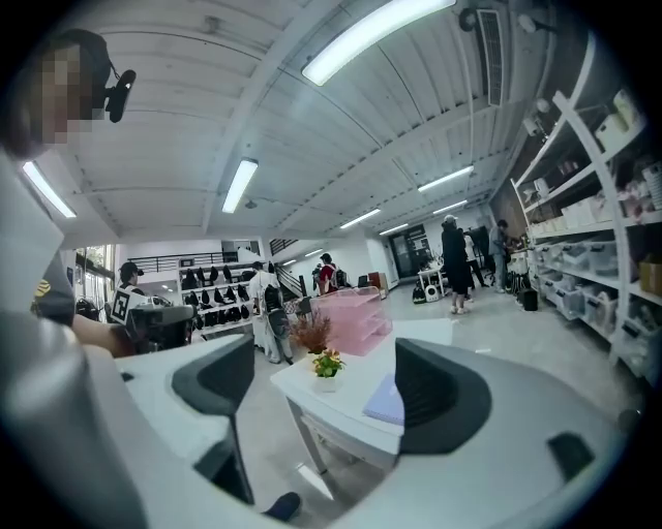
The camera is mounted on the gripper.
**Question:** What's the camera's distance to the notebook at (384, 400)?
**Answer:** roughly 0.36 meters

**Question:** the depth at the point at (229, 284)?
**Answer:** roughly 2.77 meters

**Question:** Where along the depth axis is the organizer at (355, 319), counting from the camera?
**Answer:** roughly 0.65 meters

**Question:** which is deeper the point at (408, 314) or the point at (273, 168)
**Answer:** the point at (408, 314)

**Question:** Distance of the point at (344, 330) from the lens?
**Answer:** roughly 0.68 meters

